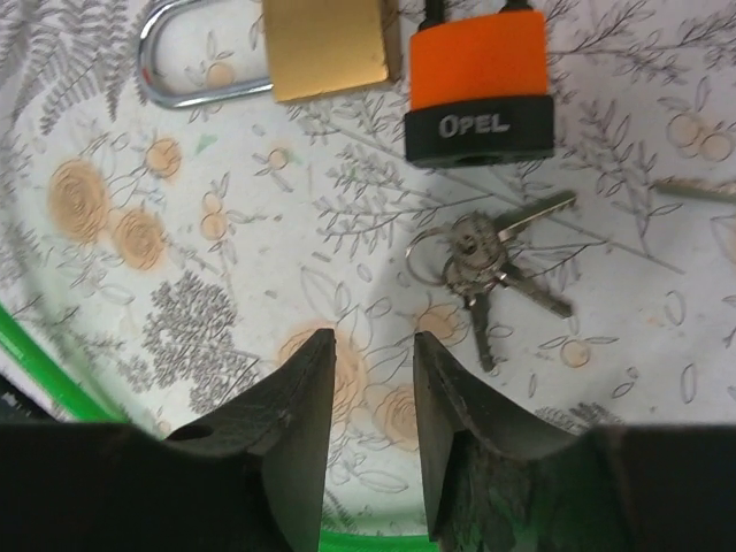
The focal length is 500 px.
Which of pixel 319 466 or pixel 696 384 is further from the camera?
pixel 696 384

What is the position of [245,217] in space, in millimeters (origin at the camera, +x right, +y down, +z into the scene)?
(-51, -24, 207)

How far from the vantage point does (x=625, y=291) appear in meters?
0.159

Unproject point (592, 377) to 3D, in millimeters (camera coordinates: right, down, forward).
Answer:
(76, 34, 165)

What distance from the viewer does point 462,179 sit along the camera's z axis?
6.83 inches

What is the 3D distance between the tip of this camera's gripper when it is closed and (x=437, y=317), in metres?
0.041

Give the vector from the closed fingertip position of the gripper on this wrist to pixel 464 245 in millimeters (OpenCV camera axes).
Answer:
(32, -31, 26)

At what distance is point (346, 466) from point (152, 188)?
0.147 m

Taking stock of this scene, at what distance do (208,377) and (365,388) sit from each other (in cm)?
7.5

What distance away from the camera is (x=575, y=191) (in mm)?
161

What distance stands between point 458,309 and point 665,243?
0.069 metres

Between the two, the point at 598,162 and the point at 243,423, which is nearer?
the point at 243,423

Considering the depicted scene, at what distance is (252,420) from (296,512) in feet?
0.055

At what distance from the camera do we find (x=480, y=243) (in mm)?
173

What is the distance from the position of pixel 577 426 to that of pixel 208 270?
15.9 cm

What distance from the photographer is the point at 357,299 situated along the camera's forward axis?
0.193m

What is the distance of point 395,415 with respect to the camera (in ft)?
0.632

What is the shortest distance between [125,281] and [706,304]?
0.768ft

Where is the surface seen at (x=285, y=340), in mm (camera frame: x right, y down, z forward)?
(-34, 27, 207)

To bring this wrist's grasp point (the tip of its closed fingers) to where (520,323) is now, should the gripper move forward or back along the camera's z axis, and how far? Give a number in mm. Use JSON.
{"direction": "forward", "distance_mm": 22}

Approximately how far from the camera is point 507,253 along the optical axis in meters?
0.171

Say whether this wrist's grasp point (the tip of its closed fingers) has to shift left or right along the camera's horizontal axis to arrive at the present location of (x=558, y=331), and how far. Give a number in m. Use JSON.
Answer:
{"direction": "right", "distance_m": 0.063}

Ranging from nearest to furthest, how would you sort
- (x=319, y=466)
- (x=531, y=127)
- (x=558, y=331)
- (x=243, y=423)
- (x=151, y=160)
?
(x=243, y=423)
(x=319, y=466)
(x=531, y=127)
(x=558, y=331)
(x=151, y=160)

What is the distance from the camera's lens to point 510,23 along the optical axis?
0.477ft

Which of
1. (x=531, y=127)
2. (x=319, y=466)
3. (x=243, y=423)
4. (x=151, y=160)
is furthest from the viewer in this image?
(x=151, y=160)

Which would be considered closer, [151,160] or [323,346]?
[323,346]

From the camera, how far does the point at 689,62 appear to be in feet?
0.477
